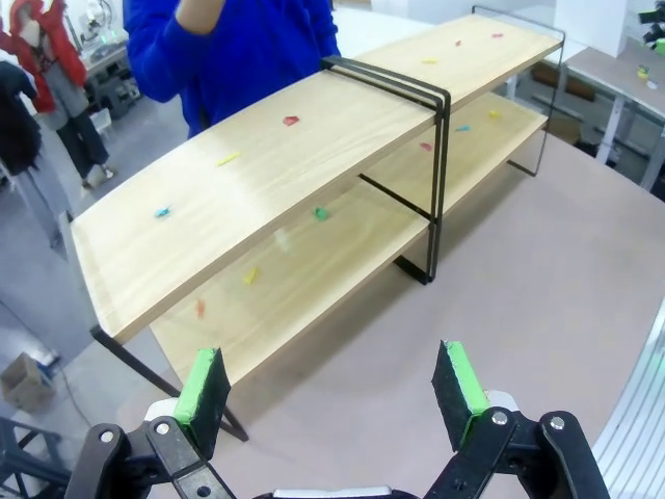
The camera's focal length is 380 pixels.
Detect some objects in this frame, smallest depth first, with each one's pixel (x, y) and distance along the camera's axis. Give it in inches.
white table: [552, 284]; 24.1 in
cardboard box: [23, 384]; 46.9 in
white table: [617, 75]; 49.4 in
white table: [360, 31]; 60.1 in
cardboard box: [566, 129]; 81.3 in

